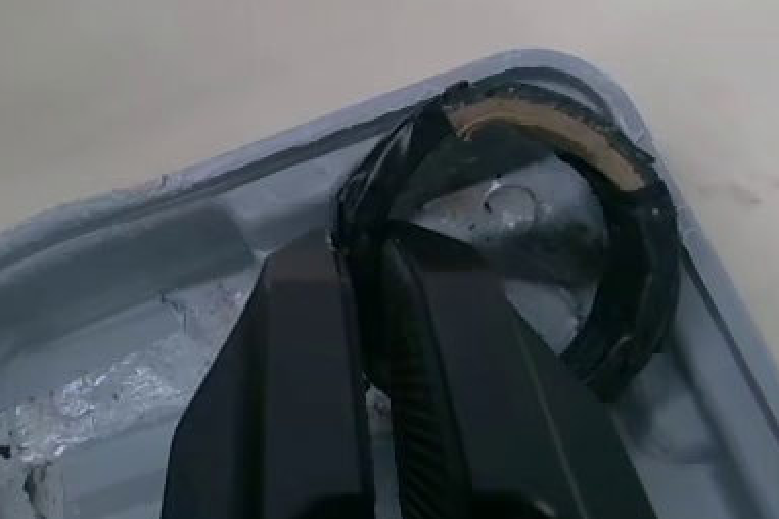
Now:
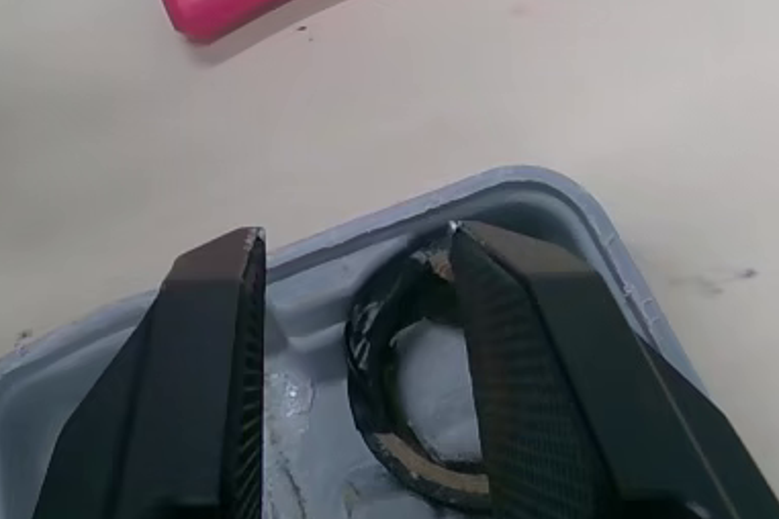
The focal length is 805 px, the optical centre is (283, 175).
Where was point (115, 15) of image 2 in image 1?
out of view
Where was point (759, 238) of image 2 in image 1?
out of view
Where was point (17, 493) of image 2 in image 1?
out of view
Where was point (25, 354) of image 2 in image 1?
out of view
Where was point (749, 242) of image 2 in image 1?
out of view
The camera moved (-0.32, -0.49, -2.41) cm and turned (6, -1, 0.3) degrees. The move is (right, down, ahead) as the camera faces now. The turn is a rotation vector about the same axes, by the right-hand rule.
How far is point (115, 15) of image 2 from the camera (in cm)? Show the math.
In image 1: out of view, so can't triangulate
Depth: about 22.8 cm
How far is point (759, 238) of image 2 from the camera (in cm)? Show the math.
In image 1: out of view, so can't triangulate
Depth: about 15.8 cm
